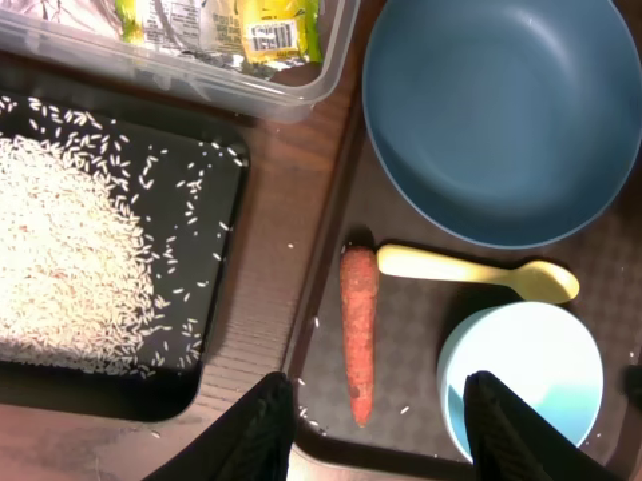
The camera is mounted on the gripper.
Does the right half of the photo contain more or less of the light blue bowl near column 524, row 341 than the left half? More.
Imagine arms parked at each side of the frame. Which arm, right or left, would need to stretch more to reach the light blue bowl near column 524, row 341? Left.
